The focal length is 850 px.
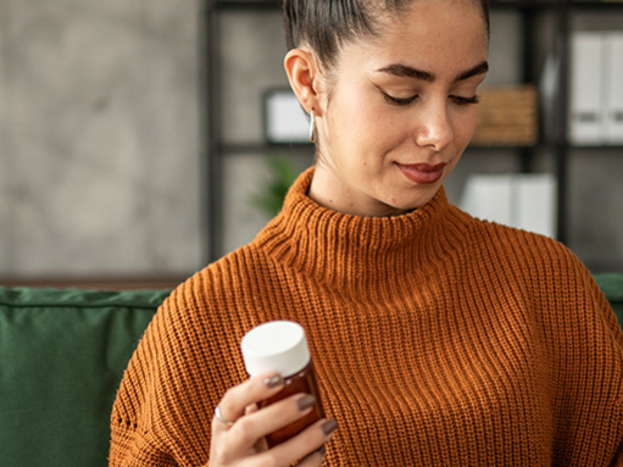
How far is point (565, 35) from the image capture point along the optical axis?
9.24ft

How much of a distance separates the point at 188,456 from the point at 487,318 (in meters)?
0.38

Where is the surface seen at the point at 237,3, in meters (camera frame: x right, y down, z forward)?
(-0.25, -0.77, 2.82)

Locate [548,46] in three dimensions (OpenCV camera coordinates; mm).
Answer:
(848, -671, 3071)

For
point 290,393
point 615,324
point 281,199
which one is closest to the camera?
point 290,393

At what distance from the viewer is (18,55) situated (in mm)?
3022

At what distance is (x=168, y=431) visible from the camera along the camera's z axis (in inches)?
35.3

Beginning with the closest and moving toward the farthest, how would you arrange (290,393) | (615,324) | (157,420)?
(290,393) < (157,420) < (615,324)

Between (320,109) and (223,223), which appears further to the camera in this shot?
(223,223)

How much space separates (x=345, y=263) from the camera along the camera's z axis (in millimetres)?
978

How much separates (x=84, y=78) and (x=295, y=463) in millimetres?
2611

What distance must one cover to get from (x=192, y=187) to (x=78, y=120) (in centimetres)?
48

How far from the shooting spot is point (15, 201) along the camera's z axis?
308 cm

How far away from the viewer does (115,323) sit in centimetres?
115

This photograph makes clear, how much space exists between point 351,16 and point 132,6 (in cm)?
234

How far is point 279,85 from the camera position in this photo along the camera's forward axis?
3.14 metres

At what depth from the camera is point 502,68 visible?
322 cm

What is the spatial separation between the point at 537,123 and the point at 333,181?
88.3 inches

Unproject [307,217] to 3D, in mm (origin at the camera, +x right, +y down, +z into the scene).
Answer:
(-5, -19, 985)

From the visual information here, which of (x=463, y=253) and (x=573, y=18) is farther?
(x=573, y=18)

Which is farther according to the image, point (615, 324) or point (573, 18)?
point (573, 18)

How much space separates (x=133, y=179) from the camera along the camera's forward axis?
3.13 m

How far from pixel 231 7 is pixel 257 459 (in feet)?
7.83
